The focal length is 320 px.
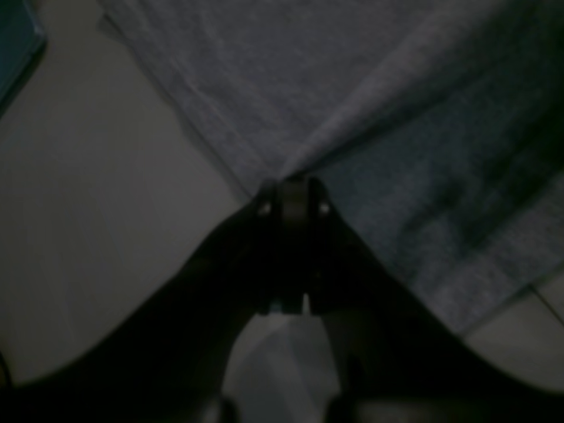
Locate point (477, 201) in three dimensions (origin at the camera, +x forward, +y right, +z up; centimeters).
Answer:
(15.4, 9.6, 0.5)

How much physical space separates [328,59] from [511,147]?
11.4 centimetres

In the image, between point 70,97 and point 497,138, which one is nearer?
point 497,138

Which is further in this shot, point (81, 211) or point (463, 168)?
point (81, 211)

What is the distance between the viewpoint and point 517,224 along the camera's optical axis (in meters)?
0.150

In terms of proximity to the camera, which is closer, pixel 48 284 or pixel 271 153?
pixel 271 153

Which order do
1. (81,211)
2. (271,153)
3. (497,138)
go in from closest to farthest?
(497,138) → (271,153) → (81,211)

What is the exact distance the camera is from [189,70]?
24.5cm

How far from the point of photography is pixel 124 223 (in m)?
0.273

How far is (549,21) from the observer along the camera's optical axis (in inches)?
5.73

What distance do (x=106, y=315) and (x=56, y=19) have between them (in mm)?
303

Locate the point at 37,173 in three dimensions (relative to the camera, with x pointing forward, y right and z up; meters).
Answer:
(0.325, -0.246, 0.038)

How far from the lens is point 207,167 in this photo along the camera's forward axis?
243mm

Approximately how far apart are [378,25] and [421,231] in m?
0.123

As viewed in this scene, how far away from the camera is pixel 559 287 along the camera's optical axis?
5.83 inches

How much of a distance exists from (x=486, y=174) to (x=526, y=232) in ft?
0.110

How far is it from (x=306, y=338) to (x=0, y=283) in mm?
334

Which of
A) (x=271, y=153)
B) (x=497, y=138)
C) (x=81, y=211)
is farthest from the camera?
(x=81, y=211)

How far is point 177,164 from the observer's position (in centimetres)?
25.5

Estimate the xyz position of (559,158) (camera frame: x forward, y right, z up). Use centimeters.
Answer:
(14.3, 12.8, 2.5)

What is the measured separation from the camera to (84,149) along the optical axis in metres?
0.299

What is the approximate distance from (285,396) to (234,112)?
19.3cm

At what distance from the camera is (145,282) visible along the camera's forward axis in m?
0.258
